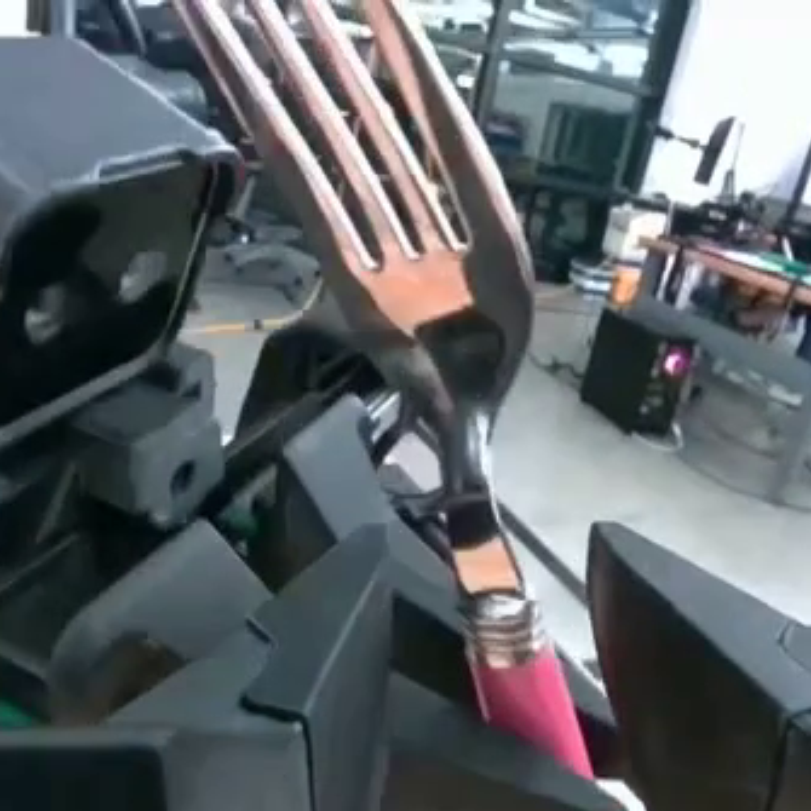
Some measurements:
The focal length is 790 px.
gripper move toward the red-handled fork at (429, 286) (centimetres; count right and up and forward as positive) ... [-1.1, 3.6, 1.2]
